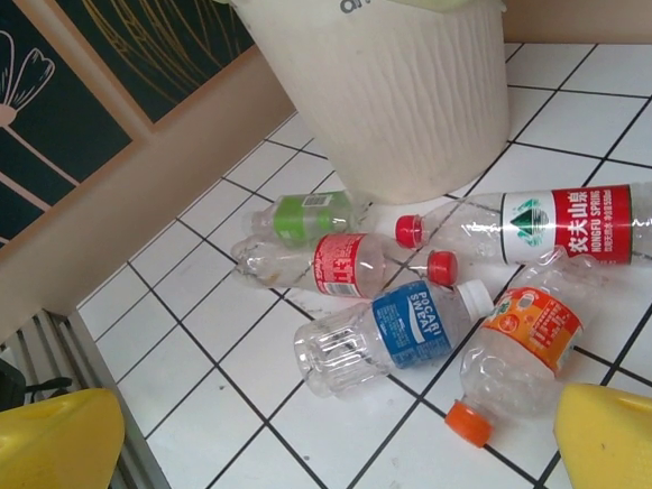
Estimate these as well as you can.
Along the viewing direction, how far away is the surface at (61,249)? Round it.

27 inches

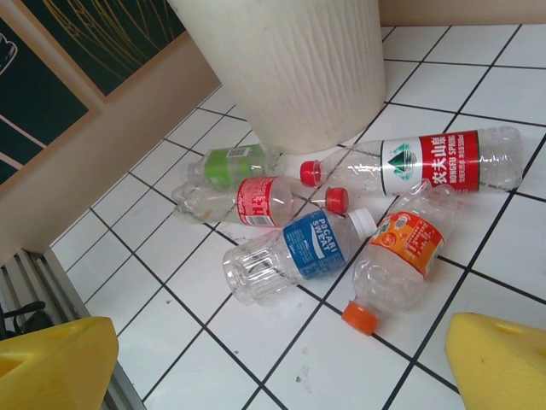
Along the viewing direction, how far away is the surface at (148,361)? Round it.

15 inches

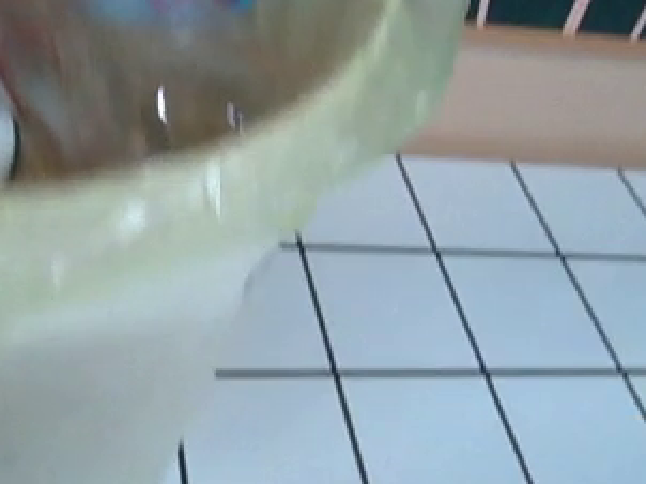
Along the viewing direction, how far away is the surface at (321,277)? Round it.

22 inches

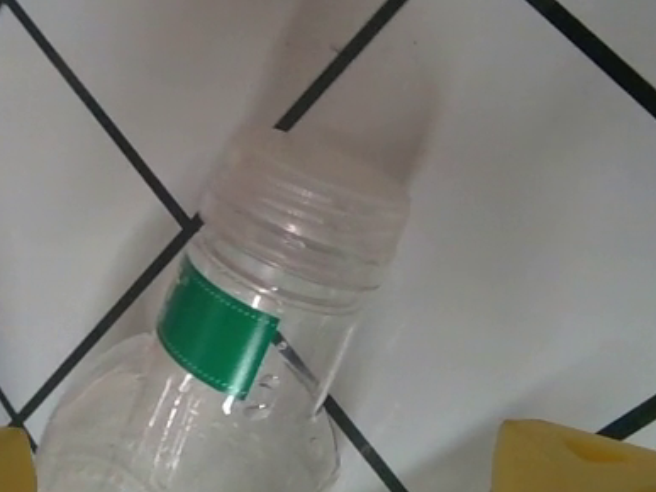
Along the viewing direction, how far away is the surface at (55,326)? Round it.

8 inches

